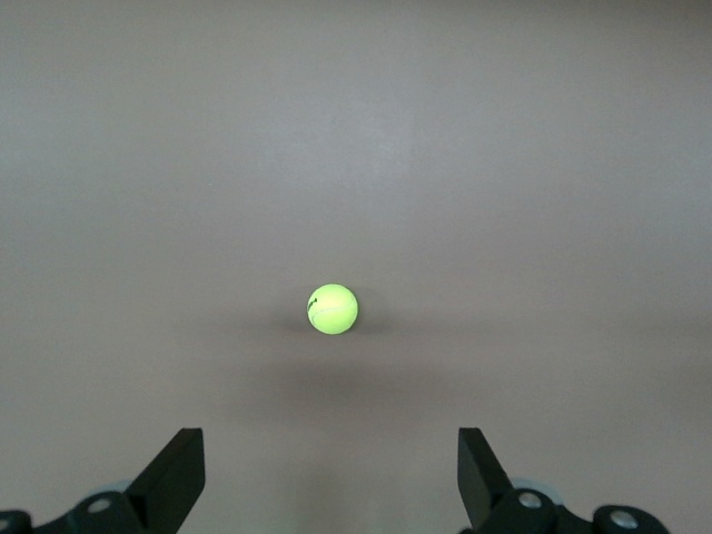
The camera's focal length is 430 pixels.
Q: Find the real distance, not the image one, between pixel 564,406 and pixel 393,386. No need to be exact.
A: 10 in
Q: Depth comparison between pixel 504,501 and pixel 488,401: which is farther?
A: pixel 488,401
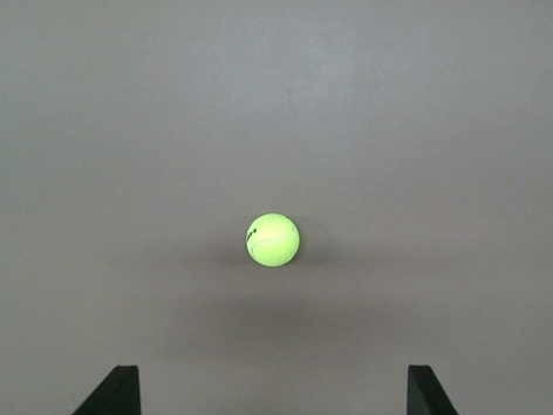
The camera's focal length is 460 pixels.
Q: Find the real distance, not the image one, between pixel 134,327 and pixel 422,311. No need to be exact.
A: 15 in
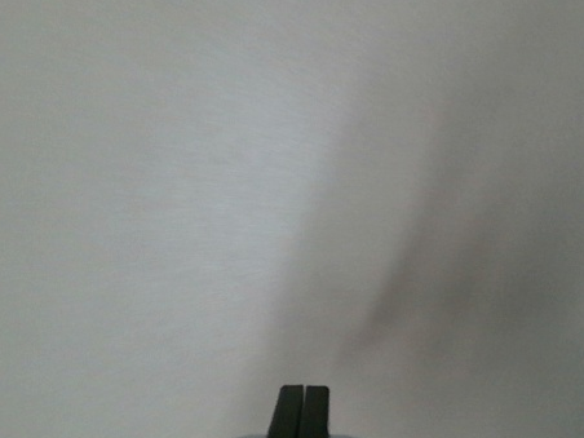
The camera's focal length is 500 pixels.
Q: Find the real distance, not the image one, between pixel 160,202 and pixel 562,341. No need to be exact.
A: 8 in
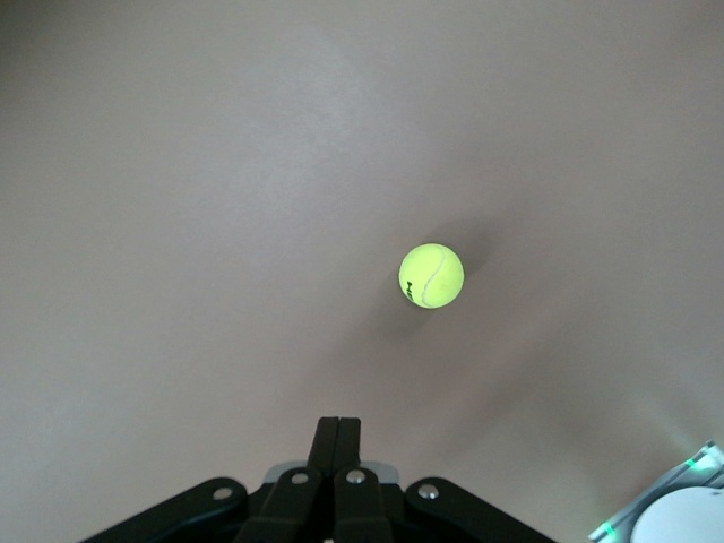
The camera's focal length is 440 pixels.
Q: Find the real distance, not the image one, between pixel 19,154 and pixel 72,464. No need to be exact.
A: 14 in
